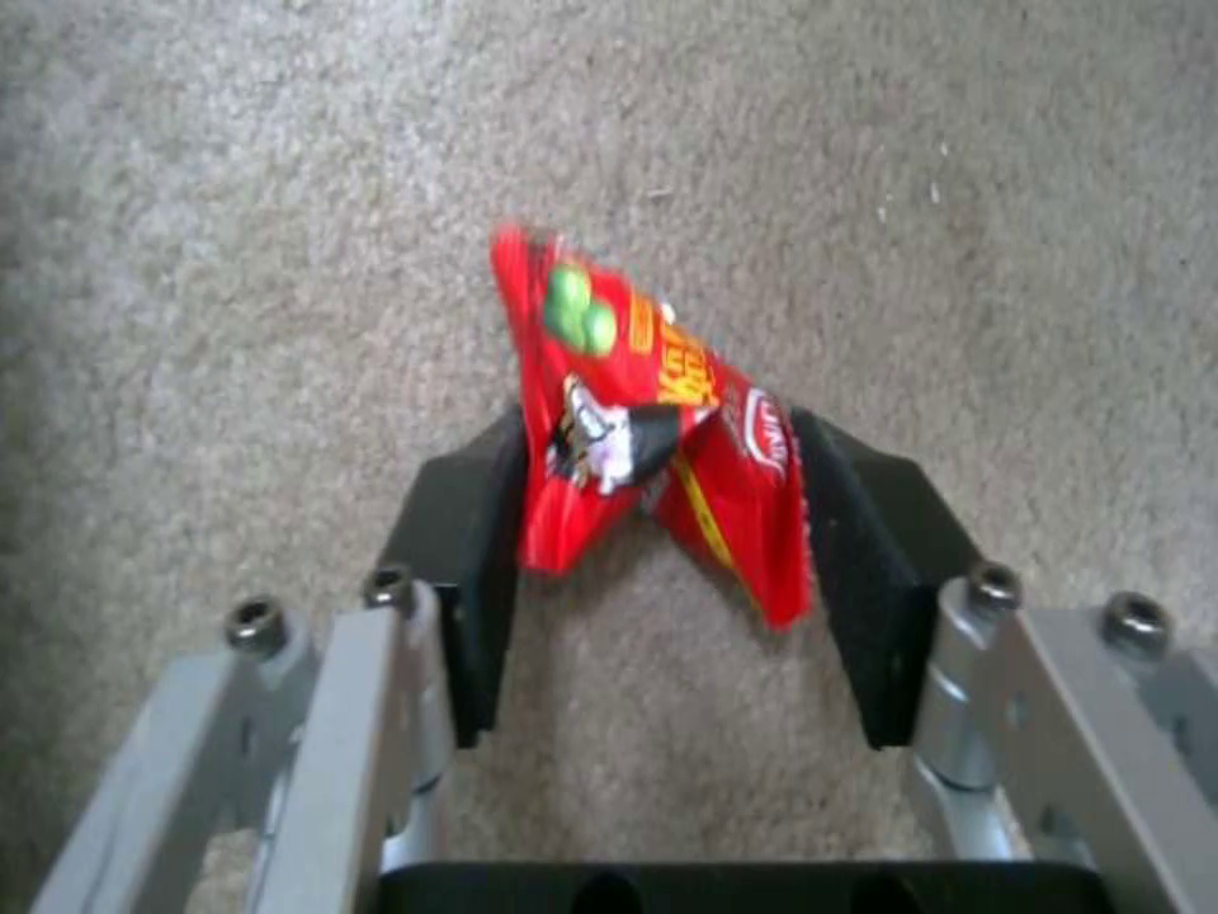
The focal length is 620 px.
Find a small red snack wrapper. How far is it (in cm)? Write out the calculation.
Location: (640, 417)
Edge pixels: (527, 437), (785, 413)
Span in the image = sqrt((785 - 527)^2 + (437 - 413)^2) = 259 px
Physical span: about 5.1 cm
Depth = focal length * physical span / span in the image = 620 * 5.1 / 259 = 12.2 cm
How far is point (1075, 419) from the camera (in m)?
0.140
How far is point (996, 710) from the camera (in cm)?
7.5
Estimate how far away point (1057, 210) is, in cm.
14.7
